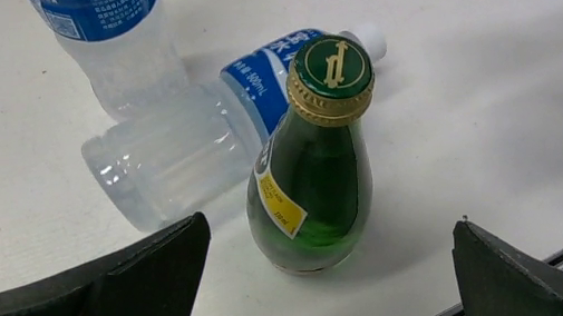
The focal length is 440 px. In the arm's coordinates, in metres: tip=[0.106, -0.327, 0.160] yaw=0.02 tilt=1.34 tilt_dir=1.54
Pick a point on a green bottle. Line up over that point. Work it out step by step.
Green bottle: at (309, 197)
Going straight down, the gripper lands at: (293, 304)
Offset right in the picture ≈ -0.005 m (as if seen from straight overhead; perspective puts the point's pixel right of the landing spot)
Offset up in the picture ≈ 0.024 m
Picture right, in the arm's axes = (cos(yaw), sin(yaw)) = (cos(0.02), sin(0.02)) = (1.000, 0.020)
Picture up, in the arm's axes = (-sin(yaw), cos(yaw)) = (-0.020, 1.000)
Move = offset right × picture right + offset up × picture up = -0.005 × (1.000, 0.020) + 0.024 × (-0.020, 1.000) = (-0.005, 0.024) m
New position = tip + move = (0.106, -0.327) + (-0.005, 0.024) = (0.101, -0.303) m
Distance to move = √((-0.005)² + 0.024²) = 0.025 m
Lined up to begin with (within 0.02 m)? 0.025 ≥ 0.02, so no
